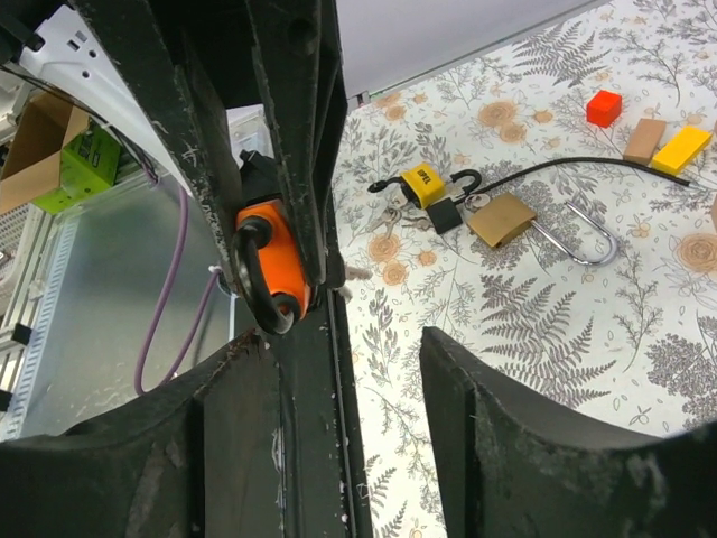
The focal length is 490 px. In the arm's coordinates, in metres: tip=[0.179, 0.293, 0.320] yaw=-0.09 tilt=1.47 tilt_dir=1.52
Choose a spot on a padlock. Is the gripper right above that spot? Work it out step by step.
Padlock: at (271, 253)
Spot straight below the gripper: (501, 495)
Offset right in the picture ≈ -0.020 m
Offset up in the picture ≈ 0.027 m
Picture right, in the arm's axes = (cos(yaw), sin(yaw)) = (cos(-0.09), sin(-0.09)) = (0.996, -0.090)
Picture up, in the arm's axes = (-sin(yaw), cos(yaw)) = (0.090, 0.996)
Move = offset right × picture right + offset up × picture up = -0.020 × (0.996, -0.090) + 0.027 × (0.090, 0.996) = (-0.017, 0.029) m
New position = tip + move = (0.179, 0.293) + (-0.017, 0.029) = (0.162, 0.322) m
Distance to move = √((-0.017)² + 0.029²) = 0.034 m
Lined up (within 0.02 m)? 0.034 ≥ 0.02, so no
